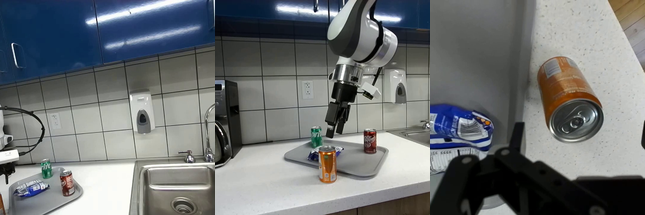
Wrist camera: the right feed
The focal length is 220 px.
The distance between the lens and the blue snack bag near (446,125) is 27 centimetres.
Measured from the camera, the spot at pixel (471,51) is 26 centimetres away.
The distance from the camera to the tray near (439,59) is 26 centimetres.
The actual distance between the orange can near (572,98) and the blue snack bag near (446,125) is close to 16 centimetres.
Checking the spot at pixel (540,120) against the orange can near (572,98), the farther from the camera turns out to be the spot at pixel (540,120).
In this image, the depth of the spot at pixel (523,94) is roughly 29 centimetres.
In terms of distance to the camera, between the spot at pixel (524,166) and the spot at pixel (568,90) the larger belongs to the spot at pixel (568,90).
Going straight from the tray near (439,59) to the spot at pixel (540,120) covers 16 centimetres.
